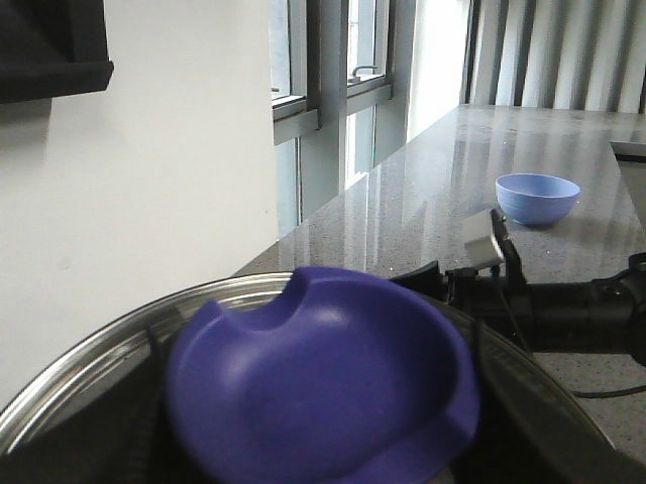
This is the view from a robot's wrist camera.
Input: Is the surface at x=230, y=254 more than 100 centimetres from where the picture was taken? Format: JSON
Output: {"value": false}
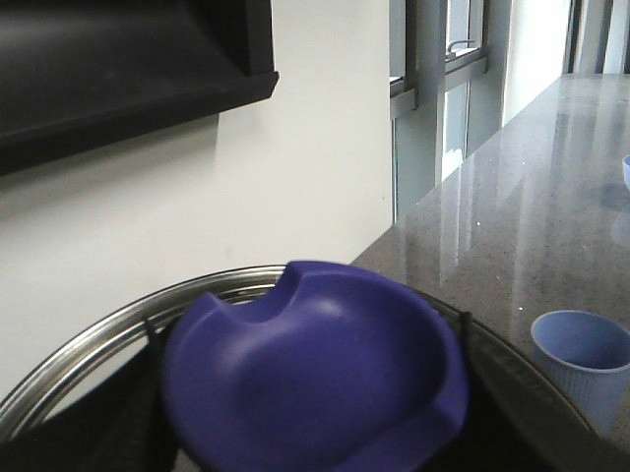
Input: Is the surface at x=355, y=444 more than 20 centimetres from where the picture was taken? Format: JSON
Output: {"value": false}
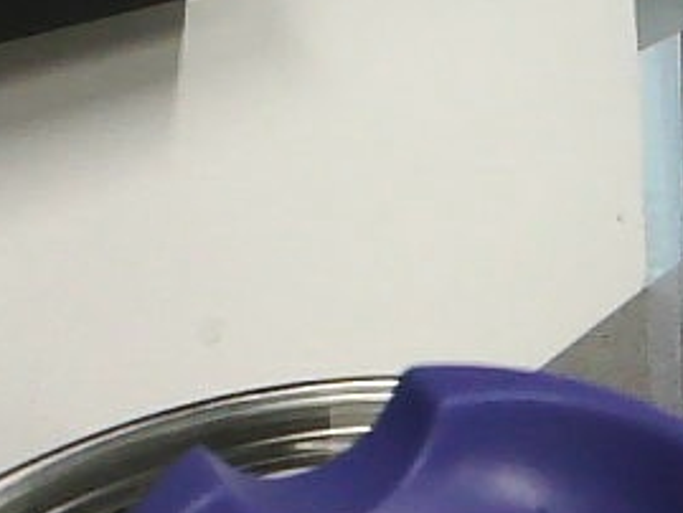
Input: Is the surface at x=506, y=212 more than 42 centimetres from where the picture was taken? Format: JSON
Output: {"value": true}
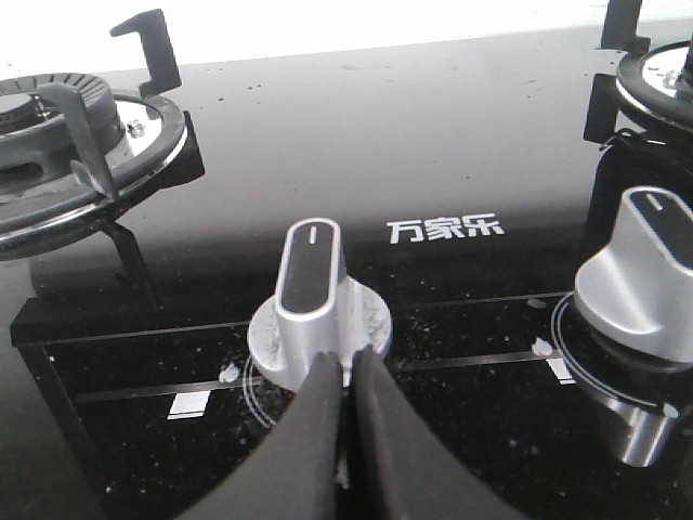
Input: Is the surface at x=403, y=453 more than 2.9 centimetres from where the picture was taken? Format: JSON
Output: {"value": true}
